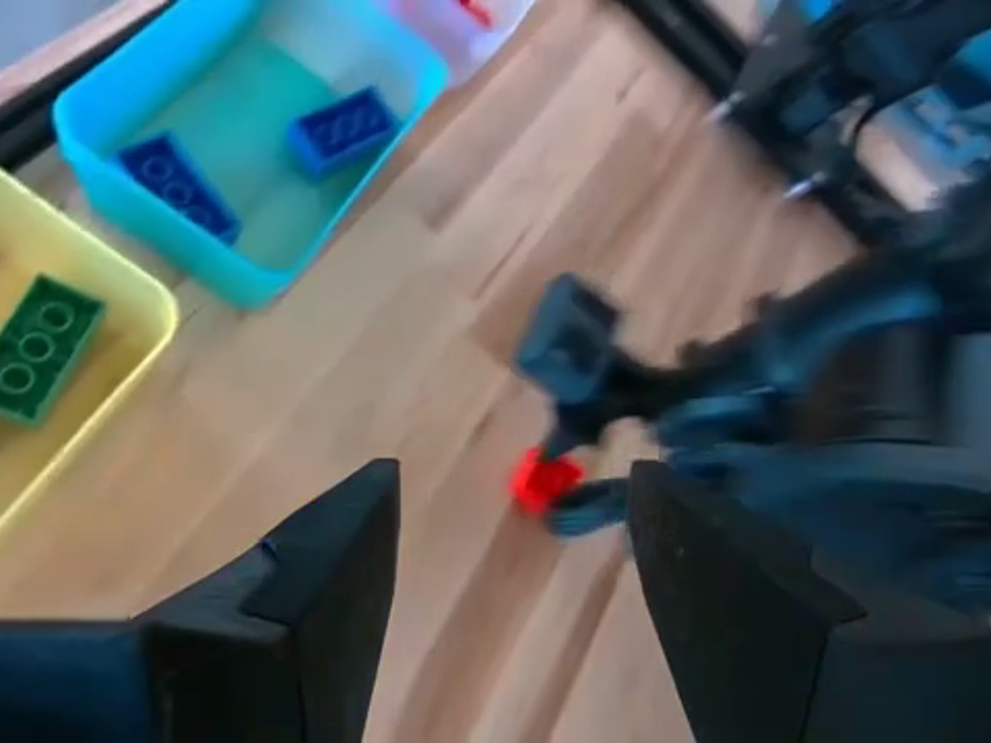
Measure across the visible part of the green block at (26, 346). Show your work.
Physical span ≈ 3.4 cm
Edges: (2, 331), (71, 373)
Span in the image = √((71 - 2)² + (373 - 331)²) = 81 px
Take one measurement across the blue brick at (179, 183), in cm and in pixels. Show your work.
Physical span ≈ 6.6 cm
Edges: (139, 143), (234, 238)
Span in the image = √((234 - 139)² + (238 - 143)²) = 134 px
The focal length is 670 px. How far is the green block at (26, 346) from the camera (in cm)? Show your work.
Depth = focal length × physical span / span in the image = 670 × 3.4 / 81 = 28.1 cm
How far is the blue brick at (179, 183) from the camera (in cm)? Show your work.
Depth = focal length × physical span / span in the image = 670 × 6.6 / 134 = 33.0 cm
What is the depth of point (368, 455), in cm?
37.0
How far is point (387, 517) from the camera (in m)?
0.09
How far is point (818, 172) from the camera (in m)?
0.62
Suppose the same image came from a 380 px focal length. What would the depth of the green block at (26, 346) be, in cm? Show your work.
Depth = focal length × physical span / span in the image = 380 × 3.4 / 81 = 16.0 cm
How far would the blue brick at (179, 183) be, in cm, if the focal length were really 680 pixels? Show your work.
Depth = focal length × physical span / span in the image = 680 × 6.6 / 134 = 33.5 cm
